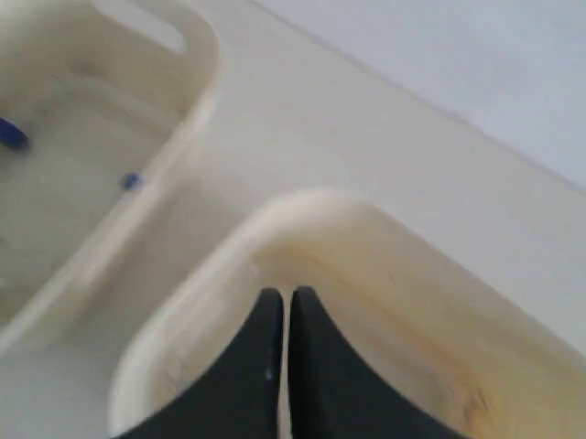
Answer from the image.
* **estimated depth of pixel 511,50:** 0.361m
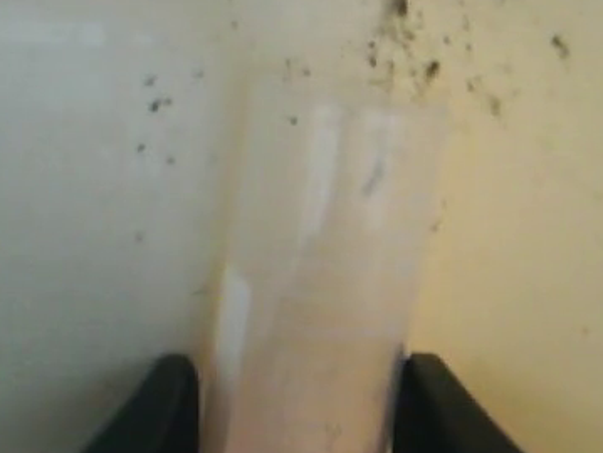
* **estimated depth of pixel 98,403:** 0.114m
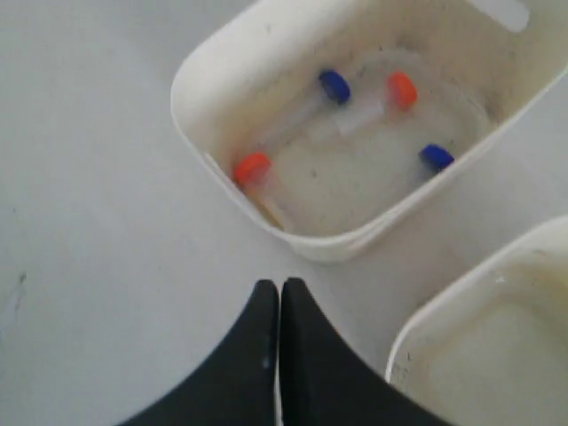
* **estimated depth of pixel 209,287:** 0.394m
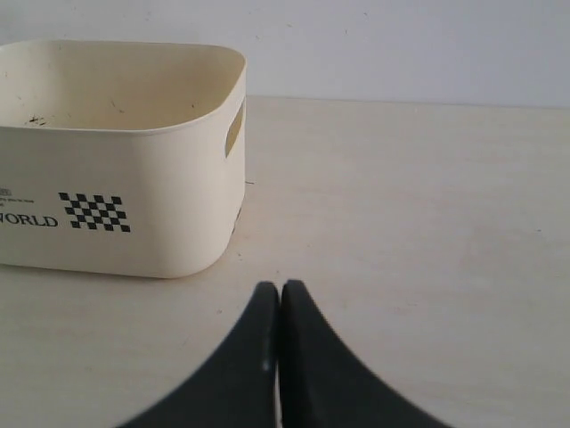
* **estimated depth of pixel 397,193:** 0.452m
